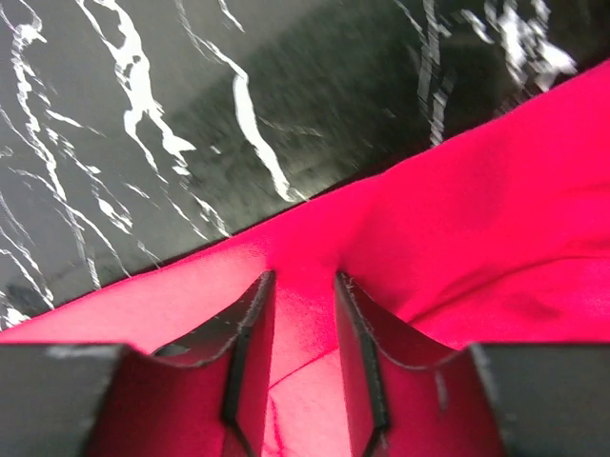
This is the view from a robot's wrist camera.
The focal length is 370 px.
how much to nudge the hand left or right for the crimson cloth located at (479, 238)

59 mm to the right, more or less.

